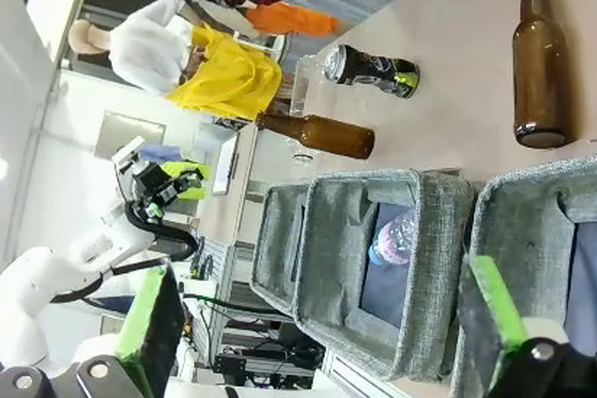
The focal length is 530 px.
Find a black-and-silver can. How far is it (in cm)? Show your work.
Pixel: (348, 67)
Edges: (327, 60), (418, 83)
Span in the image = √((418 - 327)² + (83 - 60)²) = 94 px
Real span ≈ 13.7 cm
Distance = focal length × real span / span in the image = 530 × 13.7 / 94 = 77.2 cm
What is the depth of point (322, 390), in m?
1.005
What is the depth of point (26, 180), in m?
4.684
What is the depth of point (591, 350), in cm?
34.9
